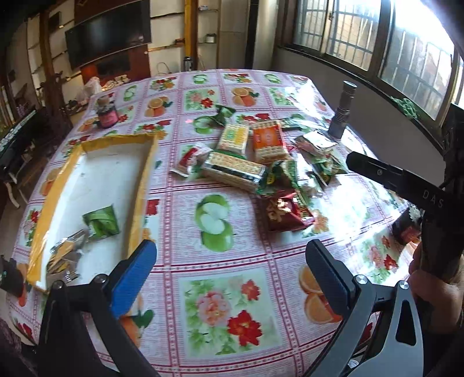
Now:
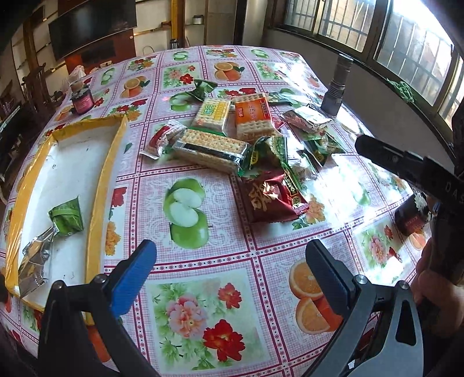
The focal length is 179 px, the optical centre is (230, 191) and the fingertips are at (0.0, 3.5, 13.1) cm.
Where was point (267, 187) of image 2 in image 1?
[281, 203]
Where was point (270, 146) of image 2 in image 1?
[283, 169]
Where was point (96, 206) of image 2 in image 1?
[136, 214]
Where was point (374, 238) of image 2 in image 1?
[371, 246]
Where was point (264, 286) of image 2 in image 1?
[278, 283]
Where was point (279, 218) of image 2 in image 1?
[290, 228]
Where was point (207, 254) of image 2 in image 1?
[232, 256]
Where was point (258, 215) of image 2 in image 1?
[273, 226]
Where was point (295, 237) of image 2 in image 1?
[304, 244]
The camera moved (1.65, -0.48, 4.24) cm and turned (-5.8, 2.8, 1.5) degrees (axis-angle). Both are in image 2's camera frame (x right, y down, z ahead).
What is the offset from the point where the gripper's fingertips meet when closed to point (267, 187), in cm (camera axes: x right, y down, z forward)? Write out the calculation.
In image 1: (281, 203)
Lens distortion: small
Corrected for the turn = (281, 203) rotated by (5.8, -2.8, -1.5) degrees = (272, 184)
Shift in x = 272 − 267 = 5 px, too small to triangulate
Depth ≈ 17.8 cm
Right of the camera = (x − centre x) × depth / focal length = (267 − 230) × 17.8 / 179 = 3.7 cm
Down from the camera = (y − centre y) × depth / focal length = (187 − 191) × 17.8 / 179 = -0.4 cm
Offset = (right, down, depth) − fingertips = (3.7, -0.4, 17.8) − (0.0, 3.5, 13.1) = (3.7, -3.9, 4.7) cm
Would the fingertips close on that exact spot? no
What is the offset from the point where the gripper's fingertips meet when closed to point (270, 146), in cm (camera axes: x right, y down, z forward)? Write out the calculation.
In image 1: (283, 169)
Lens distortion: small
Corrected for the turn = (283, 169) rotated by (5.8, -2.8, -1.5) degrees = (274, 149)
Shift in x = 274 − 270 = 4 px, too small to triangulate
Depth ≈ 20.6 cm
Right of the camera ≈ 4.8 cm
Down from the camera ≈ -5.4 cm
Offset = (right, down, depth) − fingertips = (4.8, -5.4, 20.6) − (0.0, 3.5, 13.1) = (4.8, -8.9, 7.5) cm
Would the fingertips close on that exact spot? no
